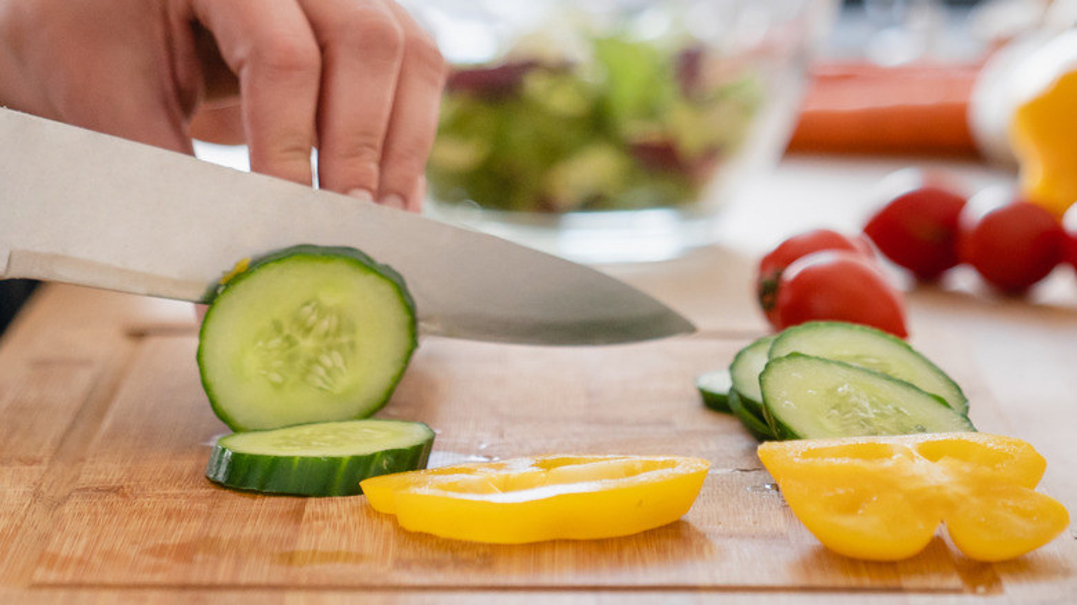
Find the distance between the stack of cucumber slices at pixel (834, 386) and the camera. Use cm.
Approximately 39.9 cm.
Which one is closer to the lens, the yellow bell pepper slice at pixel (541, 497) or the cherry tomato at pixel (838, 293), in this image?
The yellow bell pepper slice.
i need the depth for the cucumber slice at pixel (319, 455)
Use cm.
The cucumber slice at pixel (319, 455) sits about 38.3 cm away.
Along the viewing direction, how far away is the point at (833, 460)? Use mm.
362 mm, roughly.
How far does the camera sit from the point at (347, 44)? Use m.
The depth is 0.429 m.
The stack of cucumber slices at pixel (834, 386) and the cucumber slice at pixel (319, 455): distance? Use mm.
Around 114 mm.
